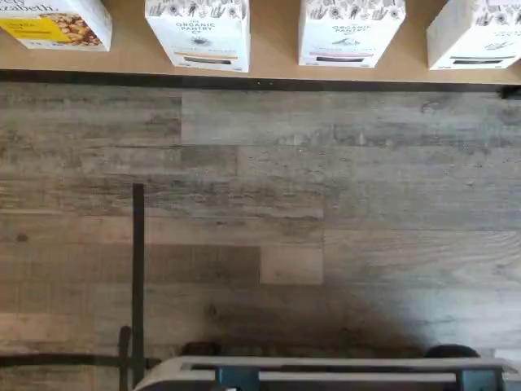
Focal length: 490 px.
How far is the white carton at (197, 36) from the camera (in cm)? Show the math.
Real size: about 12.5 cm
Edge pixels: (156, 36), (249, 36)
Size in the image = 249 - 156 = 93 px
Distance from the camera = focal length * real size / size in the image = 490 * 12.5 / 93 = 65.9 cm
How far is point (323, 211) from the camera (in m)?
0.838
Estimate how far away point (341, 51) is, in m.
0.706
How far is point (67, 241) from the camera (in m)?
0.841
